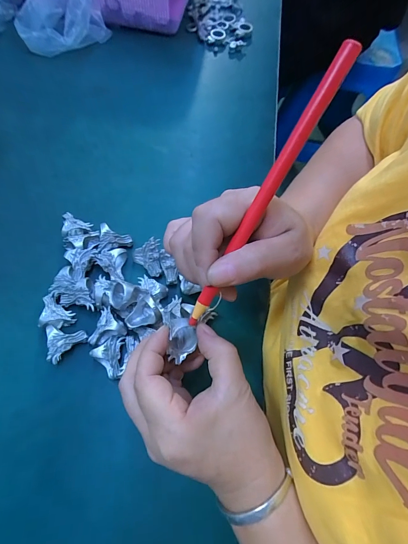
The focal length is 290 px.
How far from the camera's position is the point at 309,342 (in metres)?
0.207

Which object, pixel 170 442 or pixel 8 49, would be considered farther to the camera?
pixel 8 49

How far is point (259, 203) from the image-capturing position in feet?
0.558

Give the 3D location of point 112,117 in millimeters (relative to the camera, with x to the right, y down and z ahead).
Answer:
(-136, -225, 415)

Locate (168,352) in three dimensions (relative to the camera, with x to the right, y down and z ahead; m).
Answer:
(-0.026, 0.057, 0.203)

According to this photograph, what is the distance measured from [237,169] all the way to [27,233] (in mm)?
278

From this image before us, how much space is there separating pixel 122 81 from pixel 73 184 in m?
0.215

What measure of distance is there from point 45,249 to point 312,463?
0.313 meters

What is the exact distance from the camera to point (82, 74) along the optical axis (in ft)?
1.429

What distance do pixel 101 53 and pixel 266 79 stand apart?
267 millimetres

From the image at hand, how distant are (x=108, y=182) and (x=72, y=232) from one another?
9.4cm

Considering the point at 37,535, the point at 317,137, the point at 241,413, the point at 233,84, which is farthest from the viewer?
the point at 317,137

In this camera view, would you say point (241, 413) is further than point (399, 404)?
Yes

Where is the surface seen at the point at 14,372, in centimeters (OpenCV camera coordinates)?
(-18.1, 9.6, 25.9)

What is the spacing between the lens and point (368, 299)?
0.177m

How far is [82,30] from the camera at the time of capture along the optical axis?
1.404 ft

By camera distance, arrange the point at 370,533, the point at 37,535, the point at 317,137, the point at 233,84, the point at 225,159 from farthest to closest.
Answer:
the point at 317,137 → the point at 233,84 → the point at 225,159 → the point at 37,535 → the point at 370,533

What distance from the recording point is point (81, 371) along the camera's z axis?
26.5cm

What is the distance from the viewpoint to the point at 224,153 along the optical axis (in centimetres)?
40.4

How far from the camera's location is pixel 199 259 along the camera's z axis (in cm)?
17.5

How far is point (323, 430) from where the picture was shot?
168mm

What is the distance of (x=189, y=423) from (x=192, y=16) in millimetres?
597

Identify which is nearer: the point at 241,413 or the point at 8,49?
the point at 241,413
